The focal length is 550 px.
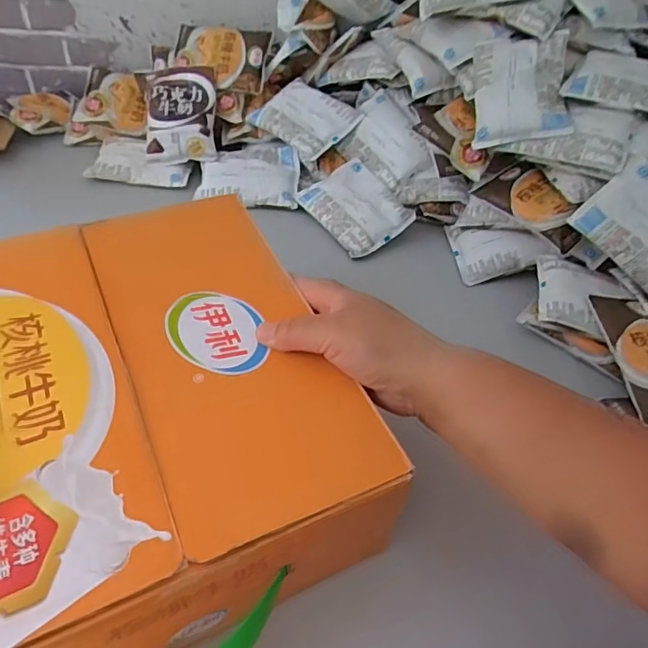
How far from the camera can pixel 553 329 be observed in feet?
1.71

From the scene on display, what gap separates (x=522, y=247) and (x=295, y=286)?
304mm

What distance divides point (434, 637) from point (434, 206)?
45.0 cm

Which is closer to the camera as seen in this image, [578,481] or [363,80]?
[578,481]

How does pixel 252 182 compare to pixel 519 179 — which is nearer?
pixel 519 179

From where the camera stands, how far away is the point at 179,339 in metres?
0.38

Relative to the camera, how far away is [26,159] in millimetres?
715

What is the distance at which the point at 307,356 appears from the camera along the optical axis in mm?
371

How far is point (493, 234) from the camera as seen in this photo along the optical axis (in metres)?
0.61

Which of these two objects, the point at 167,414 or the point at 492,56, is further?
the point at 492,56

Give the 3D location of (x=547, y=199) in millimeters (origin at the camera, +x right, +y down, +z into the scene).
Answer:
(233, -130, 565)

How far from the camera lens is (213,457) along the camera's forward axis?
1.049 ft

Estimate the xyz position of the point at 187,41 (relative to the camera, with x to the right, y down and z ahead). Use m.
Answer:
(-0.178, -0.369, 0.711)

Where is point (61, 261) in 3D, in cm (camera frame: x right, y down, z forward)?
(-20.2, -4.8, 42.0)

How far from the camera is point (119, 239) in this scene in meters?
0.44

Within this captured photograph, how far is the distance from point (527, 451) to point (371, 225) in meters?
0.37

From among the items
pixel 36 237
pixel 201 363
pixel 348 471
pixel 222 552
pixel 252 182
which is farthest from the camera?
pixel 252 182

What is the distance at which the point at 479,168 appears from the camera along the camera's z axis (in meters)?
0.59

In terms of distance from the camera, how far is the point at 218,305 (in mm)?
404

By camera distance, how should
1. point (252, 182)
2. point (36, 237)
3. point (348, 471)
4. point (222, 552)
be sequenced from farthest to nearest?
1. point (252, 182)
2. point (36, 237)
3. point (348, 471)
4. point (222, 552)

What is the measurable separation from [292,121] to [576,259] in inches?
14.75

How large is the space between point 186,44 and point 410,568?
0.68 m

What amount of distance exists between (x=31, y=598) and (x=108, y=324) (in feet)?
0.58
